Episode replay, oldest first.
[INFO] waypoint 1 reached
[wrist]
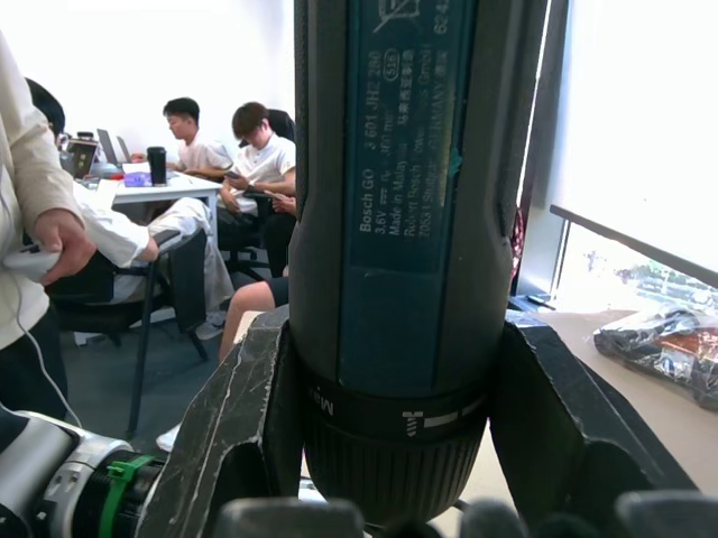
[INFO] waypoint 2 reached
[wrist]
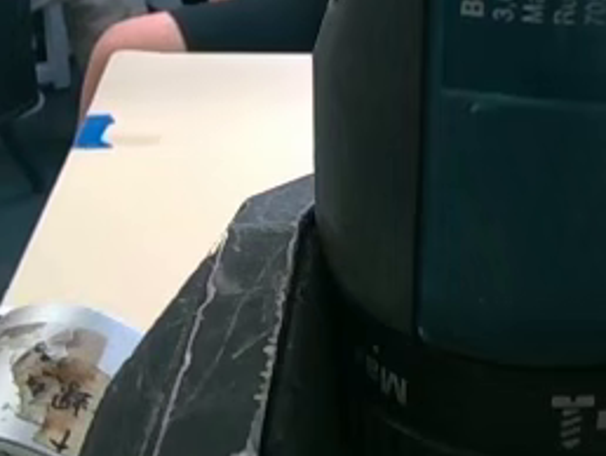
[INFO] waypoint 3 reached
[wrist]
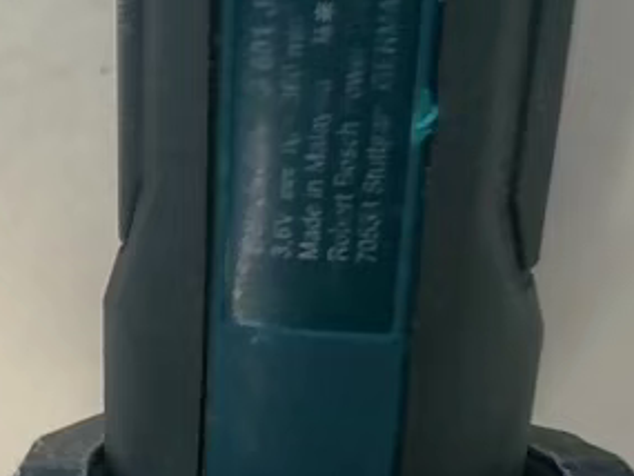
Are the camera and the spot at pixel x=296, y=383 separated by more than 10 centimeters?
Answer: No.
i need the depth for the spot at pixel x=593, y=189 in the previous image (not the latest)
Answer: Looks like 6.2 centimeters.
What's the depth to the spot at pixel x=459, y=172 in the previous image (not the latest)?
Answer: Close to 6.4 centimeters.
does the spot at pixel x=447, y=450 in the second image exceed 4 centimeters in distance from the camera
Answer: Yes.
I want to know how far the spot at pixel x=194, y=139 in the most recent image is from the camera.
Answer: About 6.2 centimeters from the camera.
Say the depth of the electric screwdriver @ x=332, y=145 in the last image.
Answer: 6.1 centimeters from the camera.
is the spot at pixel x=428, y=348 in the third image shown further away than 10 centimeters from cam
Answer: No.
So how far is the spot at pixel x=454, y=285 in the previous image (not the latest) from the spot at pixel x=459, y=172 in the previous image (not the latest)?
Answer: Somewhere around 0.9 centimeters.
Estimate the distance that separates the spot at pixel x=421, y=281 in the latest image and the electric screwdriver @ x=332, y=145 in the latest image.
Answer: It comes to 1.1 centimeters.
